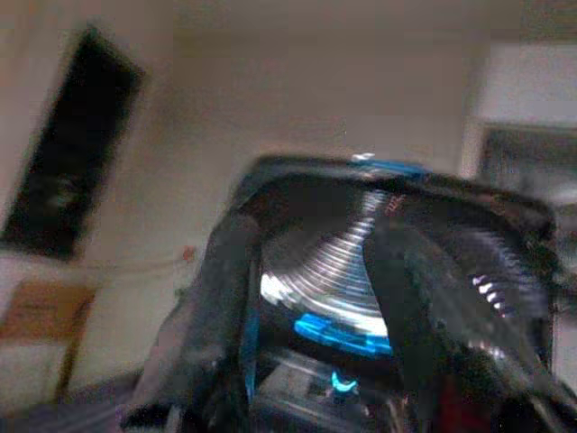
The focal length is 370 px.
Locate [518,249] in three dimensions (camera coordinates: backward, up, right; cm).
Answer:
(-46.8, -4.8, 29.7)

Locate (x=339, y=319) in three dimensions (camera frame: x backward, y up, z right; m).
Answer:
(-0.490, -0.145, 0.069)

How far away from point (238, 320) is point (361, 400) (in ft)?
1.490

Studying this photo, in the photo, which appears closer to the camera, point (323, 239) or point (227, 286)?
point (227, 286)

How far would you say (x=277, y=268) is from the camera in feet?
1.772

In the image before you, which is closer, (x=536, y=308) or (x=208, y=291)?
(x=208, y=291)

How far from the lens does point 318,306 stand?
50.7cm

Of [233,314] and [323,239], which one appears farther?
[323,239]

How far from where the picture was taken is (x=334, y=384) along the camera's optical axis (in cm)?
46.5

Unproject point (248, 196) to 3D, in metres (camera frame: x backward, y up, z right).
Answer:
(-0.560, 0.024, -0.061)

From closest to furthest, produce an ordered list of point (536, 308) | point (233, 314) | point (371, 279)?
point (233, 314) < point (371, 279) < point (536, 308)

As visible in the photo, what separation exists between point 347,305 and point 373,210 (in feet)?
0.453

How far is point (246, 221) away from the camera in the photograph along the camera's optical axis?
0.293 feet

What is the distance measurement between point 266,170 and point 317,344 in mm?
263

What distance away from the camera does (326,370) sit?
1.551 ft

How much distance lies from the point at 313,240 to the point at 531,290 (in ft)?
0.950

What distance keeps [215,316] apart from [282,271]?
482mm

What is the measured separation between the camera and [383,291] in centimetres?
8.7

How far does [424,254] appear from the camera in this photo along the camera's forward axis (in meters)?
0.075

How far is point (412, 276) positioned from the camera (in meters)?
0.071

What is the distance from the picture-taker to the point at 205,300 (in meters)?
0.063

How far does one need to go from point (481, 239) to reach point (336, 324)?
0.727ft

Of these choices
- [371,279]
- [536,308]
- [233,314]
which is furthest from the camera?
[536,308]
